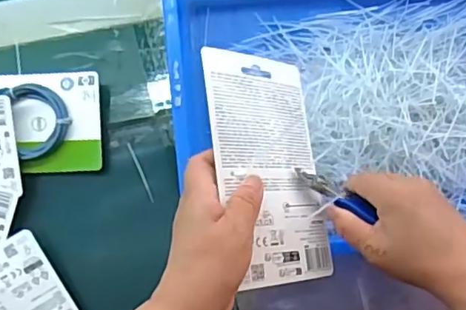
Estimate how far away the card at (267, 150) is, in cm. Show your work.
Edge pixels: (239, 52), (281, 284)
Actual span ≈ 18.3 cm
Apparent span = √((281 - 239)² + (284 - 52)²) = 236 px
Focal length ≈ 550 px
Depth = focal length × actual span / apparent span = 550 × 18.3 / 236 = 42.6 cm
